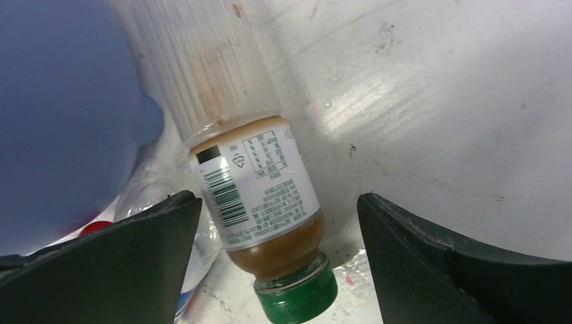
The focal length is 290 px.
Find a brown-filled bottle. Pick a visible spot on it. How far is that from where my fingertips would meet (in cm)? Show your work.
Where the fingertips would meet: pixel (277, 197), depth ≈ 14.9 cm
Brown-filled bottle: pixel (260, 196), depth ≈ 12.3 cm
Forward = object depth − fingertip depth = 12.3 − 14.9 = -2.6 cm
Right of the fingertips ≈ -0.7 cm
Down from the fingertips ≈ -0.4 cm
Total distance = √(forward² + right² + down²) = √((-2.6)² + (-0.7)² + (-0.4)²) = 2.7 cm
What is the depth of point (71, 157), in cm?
15.0
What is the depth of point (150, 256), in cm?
9.5
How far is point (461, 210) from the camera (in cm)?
13.5
